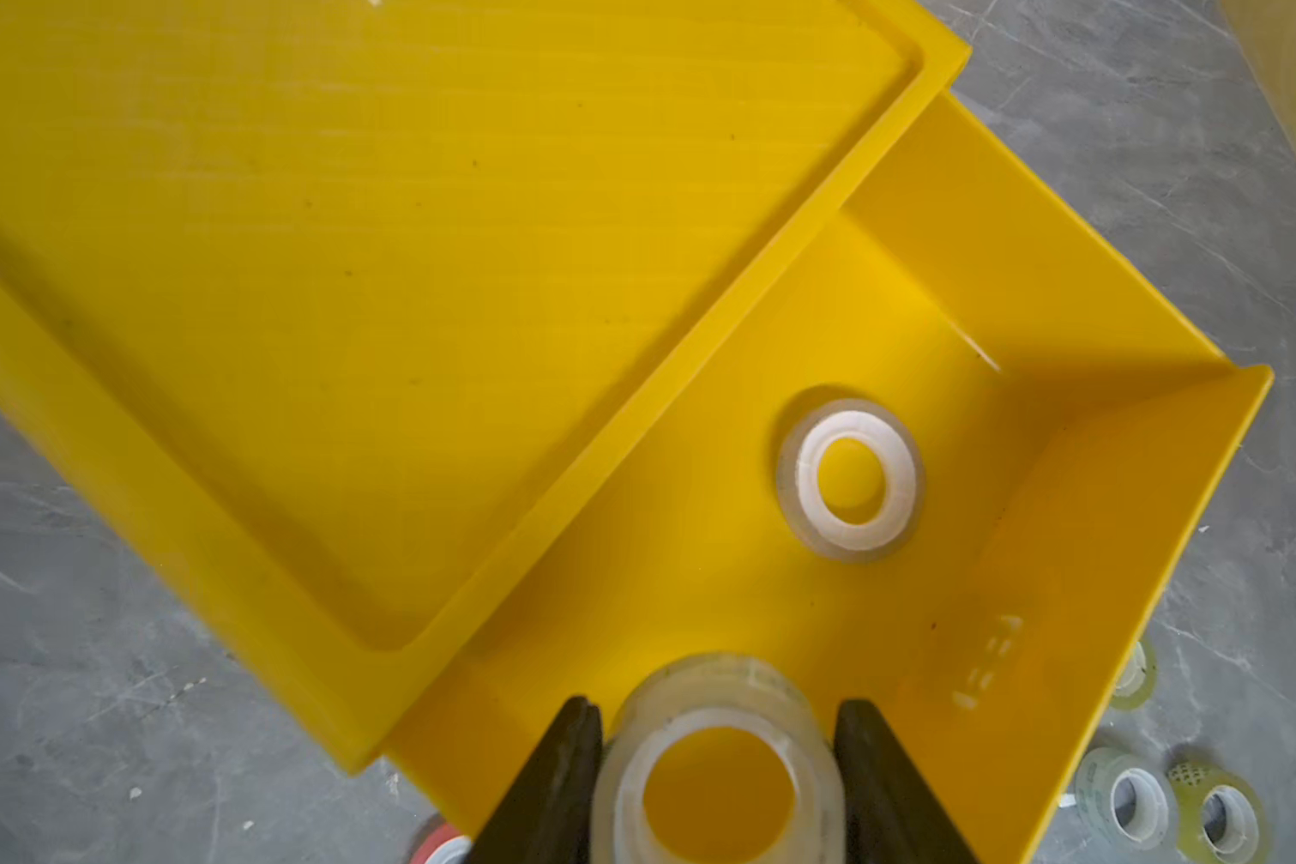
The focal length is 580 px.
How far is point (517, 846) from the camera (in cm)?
6.8
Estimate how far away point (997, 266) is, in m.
0.177
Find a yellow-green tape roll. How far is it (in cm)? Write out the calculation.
Location: (1227, 831)
Endpoints: (1179, 826), (1263, 814)
Size in the image = sqrt((1263 - 1179)**2 + (826 - 814)**2) = 85 px
Real size ~ 4.8 cm
Depth = focal length * real size / size in the image = 580 * 4.8 / 85 = 32.8 cm
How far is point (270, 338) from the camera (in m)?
0.101
